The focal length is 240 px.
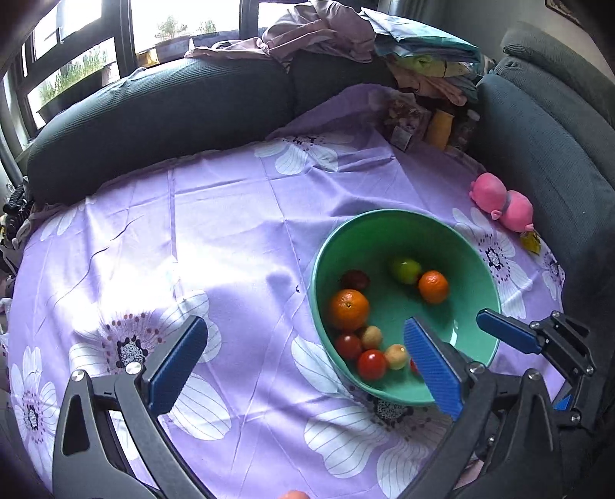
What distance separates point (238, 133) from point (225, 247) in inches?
11.75

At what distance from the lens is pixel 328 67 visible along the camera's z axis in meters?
0.427

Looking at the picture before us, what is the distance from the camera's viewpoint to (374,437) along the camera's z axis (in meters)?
0.151

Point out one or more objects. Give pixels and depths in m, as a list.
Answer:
- green bowl (326, 245): 0.218 m

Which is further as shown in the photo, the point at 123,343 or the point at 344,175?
the point at 344,175

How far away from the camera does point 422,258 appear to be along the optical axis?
275 millimetres

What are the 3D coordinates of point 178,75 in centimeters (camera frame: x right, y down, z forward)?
(-28.0, -37.6, 34.2)

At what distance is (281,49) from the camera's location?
0.376m

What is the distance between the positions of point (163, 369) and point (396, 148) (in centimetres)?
58.0

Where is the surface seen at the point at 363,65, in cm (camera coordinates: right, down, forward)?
(13.3, -45.6, 43.6)

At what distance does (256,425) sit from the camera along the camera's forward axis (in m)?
0.177

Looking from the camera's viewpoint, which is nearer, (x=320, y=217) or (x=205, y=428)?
(x=205, y=428)

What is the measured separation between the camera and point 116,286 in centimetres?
22.8

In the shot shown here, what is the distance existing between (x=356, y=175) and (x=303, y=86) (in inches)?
10.34

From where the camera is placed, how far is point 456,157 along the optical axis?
539mm

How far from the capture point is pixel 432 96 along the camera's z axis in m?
0.482

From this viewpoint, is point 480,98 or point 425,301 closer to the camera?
point 425,301

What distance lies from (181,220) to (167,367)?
30.1 centimetres
